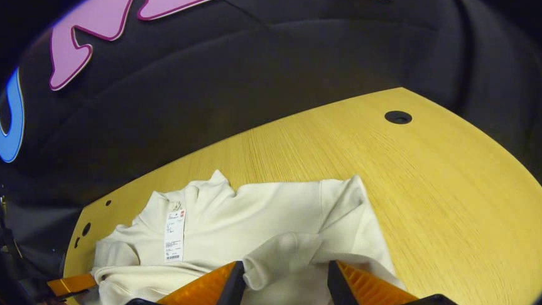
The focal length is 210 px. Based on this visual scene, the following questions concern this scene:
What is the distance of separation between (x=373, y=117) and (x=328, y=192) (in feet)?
0.759

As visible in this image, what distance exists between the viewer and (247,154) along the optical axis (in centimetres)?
37.4

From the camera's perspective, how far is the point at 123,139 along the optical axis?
354 millimetres

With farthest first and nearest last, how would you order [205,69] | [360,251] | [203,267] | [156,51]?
[205,69] > [156,51] > [203,267] > [360,251]

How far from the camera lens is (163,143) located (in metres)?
0.403

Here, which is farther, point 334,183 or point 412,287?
point 334,183

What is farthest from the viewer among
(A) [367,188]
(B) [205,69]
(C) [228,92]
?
(C) [228,92]

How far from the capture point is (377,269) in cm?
12.5

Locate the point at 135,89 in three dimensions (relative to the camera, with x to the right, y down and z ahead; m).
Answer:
(-0.245, -0.140, 0.289)

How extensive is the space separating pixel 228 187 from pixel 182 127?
196mm

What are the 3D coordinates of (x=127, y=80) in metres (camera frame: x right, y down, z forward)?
(-0.255, -0.158, 0.268)

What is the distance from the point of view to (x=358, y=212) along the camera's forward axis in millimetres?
175

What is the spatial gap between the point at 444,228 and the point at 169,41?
0.479 meters

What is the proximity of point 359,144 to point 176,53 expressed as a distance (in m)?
0.351

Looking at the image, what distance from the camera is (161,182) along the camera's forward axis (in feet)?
1.292

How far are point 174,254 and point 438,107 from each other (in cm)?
59.6

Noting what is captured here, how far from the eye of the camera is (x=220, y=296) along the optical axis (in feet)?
0.262

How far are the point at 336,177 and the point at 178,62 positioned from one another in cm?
33.1

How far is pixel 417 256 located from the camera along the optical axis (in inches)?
5.21

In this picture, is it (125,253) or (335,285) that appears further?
(125,253)

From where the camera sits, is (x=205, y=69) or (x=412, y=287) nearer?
(x=412, y=287)

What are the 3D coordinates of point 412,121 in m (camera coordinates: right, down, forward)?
(0.268, -0.079, 0.312)

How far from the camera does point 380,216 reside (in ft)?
0.620
